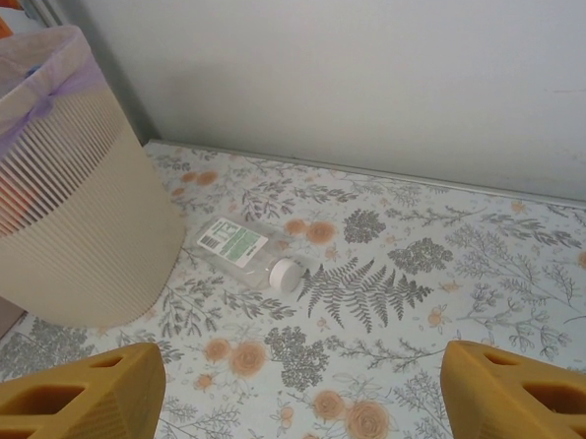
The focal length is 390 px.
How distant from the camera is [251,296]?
0.497 meters

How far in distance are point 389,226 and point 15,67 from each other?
53.1 centimetres

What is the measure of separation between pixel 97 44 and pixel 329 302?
2.280ft

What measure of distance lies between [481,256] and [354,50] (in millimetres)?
314

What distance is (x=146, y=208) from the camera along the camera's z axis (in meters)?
0.502

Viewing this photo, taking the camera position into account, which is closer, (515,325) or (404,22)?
(515,325)

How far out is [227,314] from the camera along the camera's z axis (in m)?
0.487

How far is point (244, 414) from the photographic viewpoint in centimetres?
39.6

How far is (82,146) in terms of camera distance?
0.402 m

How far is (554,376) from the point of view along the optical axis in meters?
0.071

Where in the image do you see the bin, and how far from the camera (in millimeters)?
(73, 212), 404 millimeters

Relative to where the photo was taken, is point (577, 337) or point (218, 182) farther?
point (218, 182)

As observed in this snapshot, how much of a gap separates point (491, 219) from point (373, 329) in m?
0.210

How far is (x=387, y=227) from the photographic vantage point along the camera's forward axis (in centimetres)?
51.7

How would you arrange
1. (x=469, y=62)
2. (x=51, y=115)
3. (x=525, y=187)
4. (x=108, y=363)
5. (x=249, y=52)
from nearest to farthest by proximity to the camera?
(x=108, y=363)
(x=51, y=115)
(x=469, y=62)
(x=525, y=187)
(x=249, y=52)

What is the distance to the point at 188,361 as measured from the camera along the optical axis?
1.491ft

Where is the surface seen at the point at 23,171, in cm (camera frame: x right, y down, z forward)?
(-24.4, -4.3, 35.3)

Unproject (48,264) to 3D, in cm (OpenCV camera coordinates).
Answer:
(-25.8, 4.7, 41.1)
